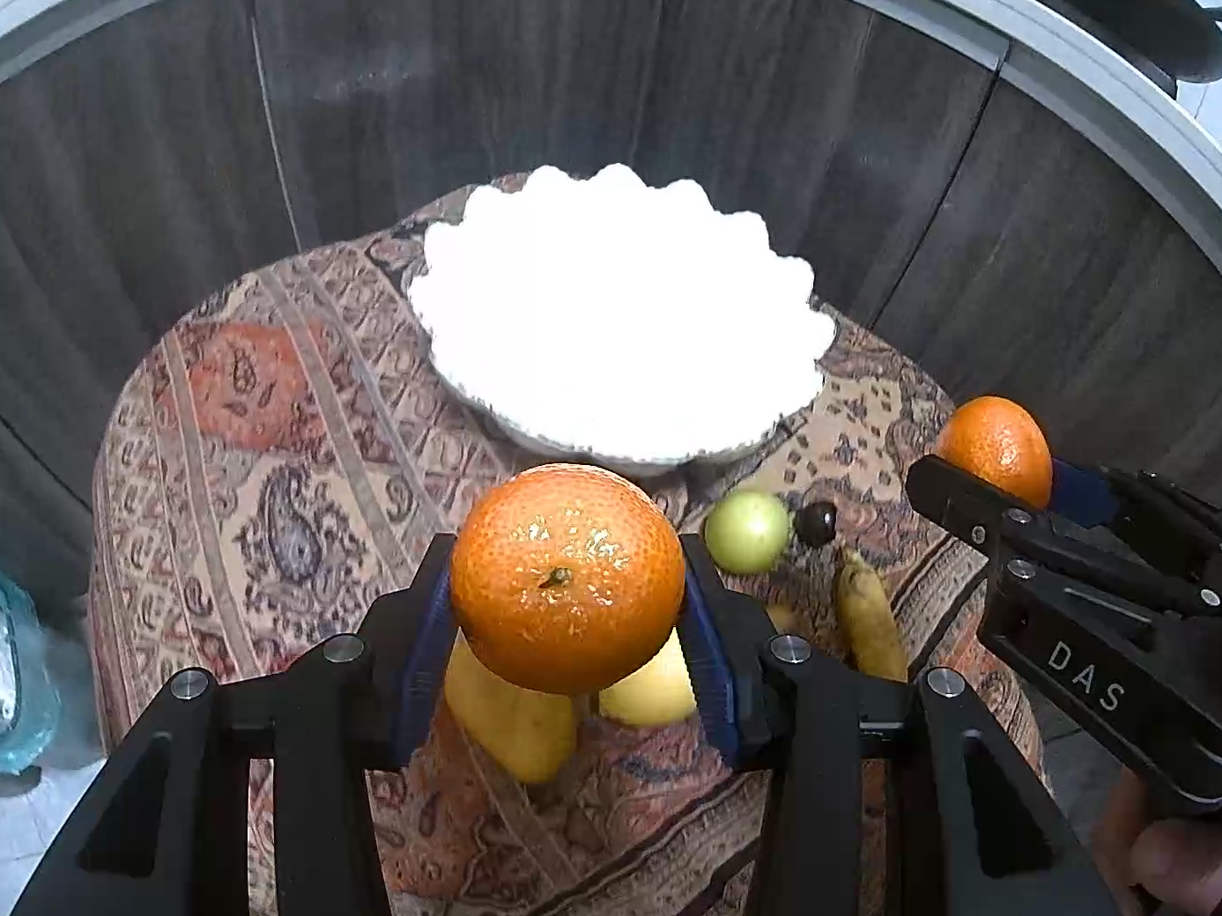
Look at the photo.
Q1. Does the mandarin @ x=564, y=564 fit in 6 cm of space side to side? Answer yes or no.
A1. Yes.

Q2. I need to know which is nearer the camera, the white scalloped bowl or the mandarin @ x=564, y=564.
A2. mandarin

